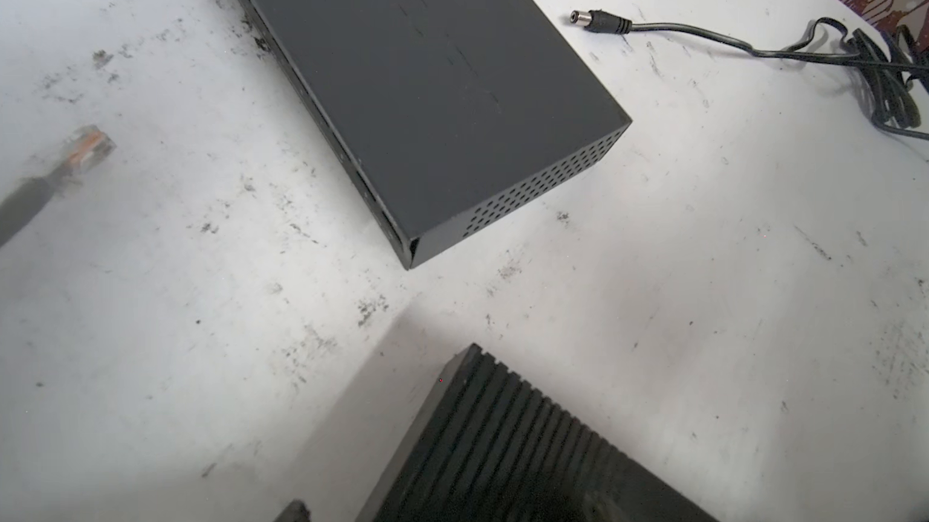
<question>Is the network plug at (86, 147) in the direction the gripper goes when it moves left in the camera image?</question>
<answer>Yes</answer>
<question>Suppose the camera were aimed squarely at the network plug at (86, 147). Which way, right or left, should it pan to center the switch at (494, 464)?</question>
<answer>Right</answer>
<question>If the photo were read like a map with north at the top, which of the switch at (494, 464) or the network plug at (86, 147) would be further north?</question>
<answer>The network plug</answer>
<question>If this picture were rotated 90 degrees counterclockwise, which of the switch at (494, 464) or the network plug at (86, 147) would be further left?</question>
<answer>The network plug</answer>
